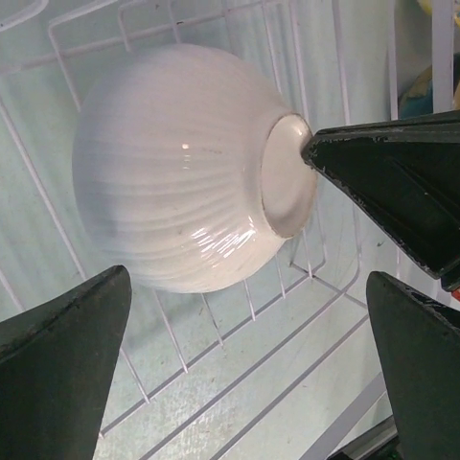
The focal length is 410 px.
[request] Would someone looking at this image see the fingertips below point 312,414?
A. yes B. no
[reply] B
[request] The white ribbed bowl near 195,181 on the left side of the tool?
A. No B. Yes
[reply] B
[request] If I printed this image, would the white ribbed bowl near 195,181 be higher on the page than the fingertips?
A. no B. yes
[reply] B
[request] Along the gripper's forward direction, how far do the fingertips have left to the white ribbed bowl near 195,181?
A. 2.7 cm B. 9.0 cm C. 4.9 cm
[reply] A
